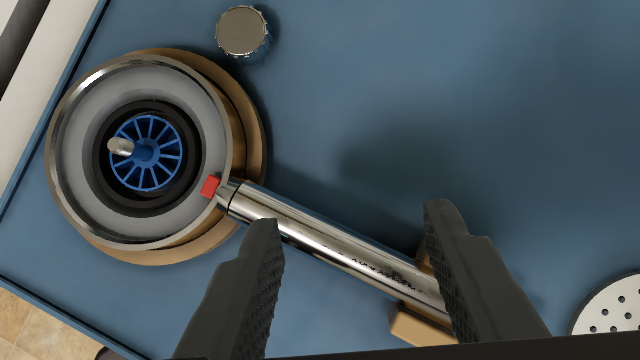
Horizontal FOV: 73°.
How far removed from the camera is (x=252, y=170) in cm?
23.1

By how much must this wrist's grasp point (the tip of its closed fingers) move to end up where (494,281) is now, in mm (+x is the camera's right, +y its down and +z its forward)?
(31, 5, -56)

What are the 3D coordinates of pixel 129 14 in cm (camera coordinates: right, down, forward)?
(-11.3, -9.8, 25.8)

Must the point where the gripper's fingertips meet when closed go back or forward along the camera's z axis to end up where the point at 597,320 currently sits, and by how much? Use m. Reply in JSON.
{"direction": "forward", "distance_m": 0.051}

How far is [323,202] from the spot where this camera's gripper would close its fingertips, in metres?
0.08

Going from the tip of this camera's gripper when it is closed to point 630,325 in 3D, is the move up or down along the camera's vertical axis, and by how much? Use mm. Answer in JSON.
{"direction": "down", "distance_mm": 51}

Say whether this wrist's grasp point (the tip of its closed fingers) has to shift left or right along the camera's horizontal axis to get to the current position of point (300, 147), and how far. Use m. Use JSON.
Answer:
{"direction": "left", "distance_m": 0.023}

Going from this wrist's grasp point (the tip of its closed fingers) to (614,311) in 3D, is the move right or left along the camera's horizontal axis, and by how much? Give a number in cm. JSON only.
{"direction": "right", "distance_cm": 13.3}

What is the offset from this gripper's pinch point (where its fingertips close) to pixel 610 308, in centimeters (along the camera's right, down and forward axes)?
(13.1, 4.4, 5.1)

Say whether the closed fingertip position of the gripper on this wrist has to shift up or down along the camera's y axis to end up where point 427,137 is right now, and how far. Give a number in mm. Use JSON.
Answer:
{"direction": "up", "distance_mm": 43}

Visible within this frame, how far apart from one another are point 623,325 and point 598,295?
1.8 cm

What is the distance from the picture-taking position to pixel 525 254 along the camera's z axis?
22.5cm

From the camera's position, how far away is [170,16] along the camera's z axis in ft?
0.84

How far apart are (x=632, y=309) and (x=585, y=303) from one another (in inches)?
0.82

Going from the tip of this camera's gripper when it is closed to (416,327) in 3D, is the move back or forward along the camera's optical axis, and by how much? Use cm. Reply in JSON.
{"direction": "forward", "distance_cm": 3.5}

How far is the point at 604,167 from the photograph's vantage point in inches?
8.82

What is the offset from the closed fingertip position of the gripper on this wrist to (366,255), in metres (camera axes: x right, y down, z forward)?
(0.010, 0.015, 0.037)

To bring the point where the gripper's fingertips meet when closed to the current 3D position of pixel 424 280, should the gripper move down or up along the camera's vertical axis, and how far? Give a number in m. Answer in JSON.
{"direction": "down", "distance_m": 0.026}

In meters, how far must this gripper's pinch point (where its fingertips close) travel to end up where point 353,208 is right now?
0.07

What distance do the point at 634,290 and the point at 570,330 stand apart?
36 mm
